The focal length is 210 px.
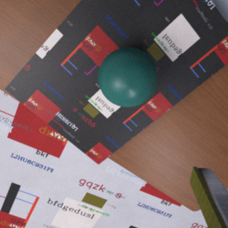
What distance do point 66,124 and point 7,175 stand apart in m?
0.163

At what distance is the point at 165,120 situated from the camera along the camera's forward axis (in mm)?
287

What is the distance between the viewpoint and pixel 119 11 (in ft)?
0.650

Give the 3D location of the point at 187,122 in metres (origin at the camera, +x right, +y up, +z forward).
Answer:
(0.102, -0.012, 0.288)

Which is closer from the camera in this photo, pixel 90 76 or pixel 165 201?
pixel 90 76

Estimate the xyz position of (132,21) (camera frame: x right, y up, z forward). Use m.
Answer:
(0.018, 0.092, 0.202)

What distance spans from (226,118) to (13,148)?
1.015 ft

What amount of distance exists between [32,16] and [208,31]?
0.625 feet

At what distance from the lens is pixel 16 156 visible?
12.58 inches

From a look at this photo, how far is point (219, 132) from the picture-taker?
11.59 inches

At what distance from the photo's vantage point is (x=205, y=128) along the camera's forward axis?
0.291m

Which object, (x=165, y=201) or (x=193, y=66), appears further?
(x=165, y=201)

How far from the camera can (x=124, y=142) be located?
266 millimetres

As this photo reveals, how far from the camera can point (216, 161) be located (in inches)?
12.49

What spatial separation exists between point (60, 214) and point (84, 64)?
28.5cm

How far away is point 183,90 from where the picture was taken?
0.233 meters
